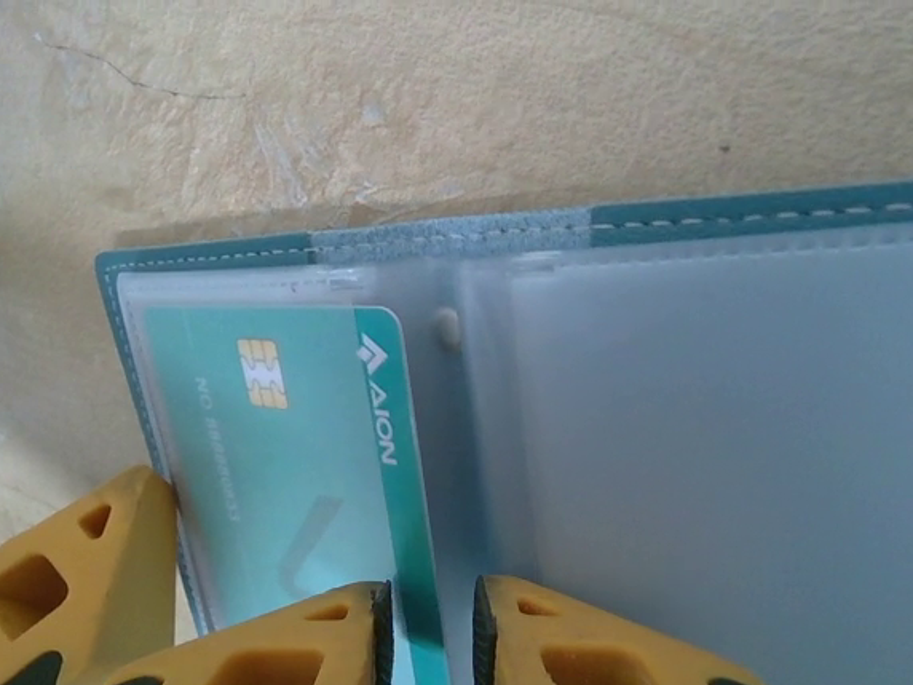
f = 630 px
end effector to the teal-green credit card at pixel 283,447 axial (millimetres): 17
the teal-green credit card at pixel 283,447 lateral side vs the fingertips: left
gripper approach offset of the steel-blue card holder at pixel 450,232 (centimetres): 1.6
